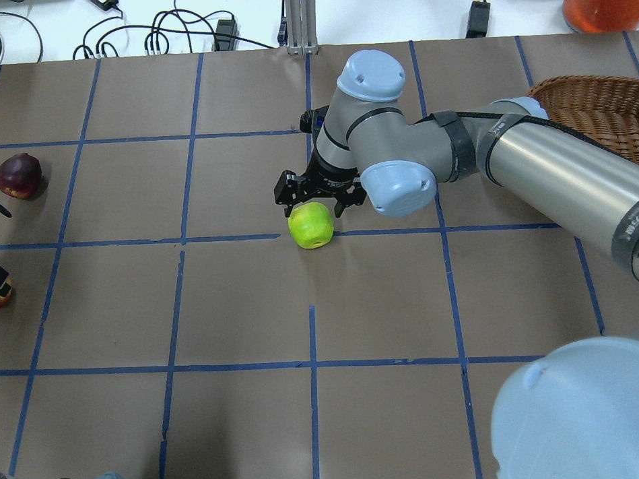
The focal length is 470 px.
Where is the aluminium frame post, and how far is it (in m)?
(300, 15), 0.973 m
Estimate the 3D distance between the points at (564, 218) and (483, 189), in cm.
51.3
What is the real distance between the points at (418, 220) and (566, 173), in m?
0.474
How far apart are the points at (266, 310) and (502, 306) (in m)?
0.406
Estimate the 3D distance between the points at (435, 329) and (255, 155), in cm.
48.8
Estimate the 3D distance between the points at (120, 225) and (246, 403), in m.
0.421
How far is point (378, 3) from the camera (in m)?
1.230
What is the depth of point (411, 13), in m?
1.212
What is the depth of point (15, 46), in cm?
124.2
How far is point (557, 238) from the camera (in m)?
0.859
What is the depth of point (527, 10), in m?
1.204
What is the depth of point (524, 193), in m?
0.466
